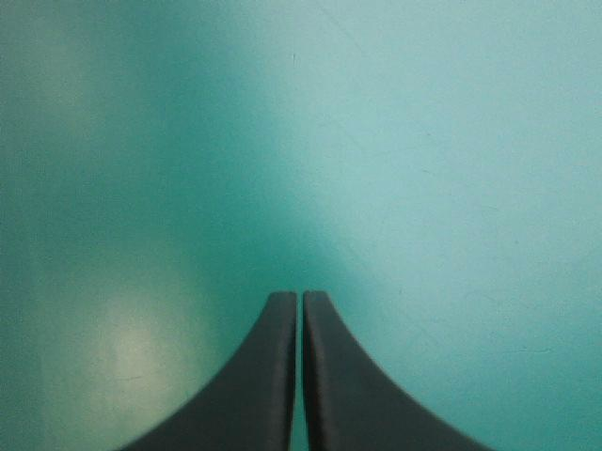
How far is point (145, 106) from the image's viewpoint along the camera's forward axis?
303mm

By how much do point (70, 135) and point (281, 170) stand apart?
139 millimetres

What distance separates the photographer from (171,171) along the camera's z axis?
11.76 inches

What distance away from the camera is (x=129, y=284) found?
29.4cm

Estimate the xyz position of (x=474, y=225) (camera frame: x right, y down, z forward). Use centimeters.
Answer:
(10.9, 1.5, 28.9)

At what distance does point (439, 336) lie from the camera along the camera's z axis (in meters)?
0.284

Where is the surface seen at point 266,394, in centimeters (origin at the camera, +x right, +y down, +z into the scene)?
(-0.5, 3.0, 7.3)

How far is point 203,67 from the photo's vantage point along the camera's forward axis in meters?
0.303

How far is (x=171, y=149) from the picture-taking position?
11.80 inches

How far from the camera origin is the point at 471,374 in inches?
11.09

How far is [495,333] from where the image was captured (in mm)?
283

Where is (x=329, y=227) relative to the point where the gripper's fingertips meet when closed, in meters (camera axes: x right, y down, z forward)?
(0.019, -0.015, 0.172)

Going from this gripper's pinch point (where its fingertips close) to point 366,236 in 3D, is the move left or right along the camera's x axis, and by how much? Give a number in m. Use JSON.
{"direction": "right", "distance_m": 0.042}

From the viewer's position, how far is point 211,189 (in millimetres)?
297

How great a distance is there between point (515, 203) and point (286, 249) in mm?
144

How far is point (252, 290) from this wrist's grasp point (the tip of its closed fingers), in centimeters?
17.5

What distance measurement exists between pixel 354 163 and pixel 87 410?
224 millimetres

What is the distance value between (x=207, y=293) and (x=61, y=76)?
6.72 inches

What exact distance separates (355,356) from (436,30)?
0.265 meters

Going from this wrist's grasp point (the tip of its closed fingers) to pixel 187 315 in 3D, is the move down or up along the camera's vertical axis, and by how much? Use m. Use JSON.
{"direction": "down", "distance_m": 0.039}

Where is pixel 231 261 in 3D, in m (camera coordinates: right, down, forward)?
(-0.041, 0.037, 0.293)

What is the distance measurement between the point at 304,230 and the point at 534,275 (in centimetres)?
14.3
